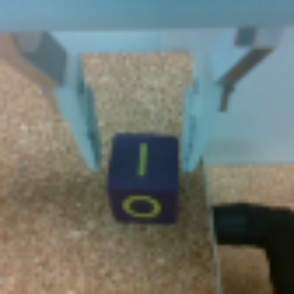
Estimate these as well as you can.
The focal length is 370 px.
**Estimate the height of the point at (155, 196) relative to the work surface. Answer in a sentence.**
It's 30 millimeters up.

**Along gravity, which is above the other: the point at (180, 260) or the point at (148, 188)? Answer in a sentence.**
The point at (148, 188) is higher.

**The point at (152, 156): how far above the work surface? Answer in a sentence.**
It's 38 millimeters up.

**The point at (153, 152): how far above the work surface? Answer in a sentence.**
Its height is 38 millimeters.

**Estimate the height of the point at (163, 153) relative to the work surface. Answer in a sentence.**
Its height is 38 millimeters.

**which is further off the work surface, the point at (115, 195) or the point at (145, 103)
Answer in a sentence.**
The point at (115, 195) is higher.

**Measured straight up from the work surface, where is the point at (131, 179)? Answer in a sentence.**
It's 38 millimeters up.

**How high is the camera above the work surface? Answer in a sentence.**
The camera is at 188 millimeters.

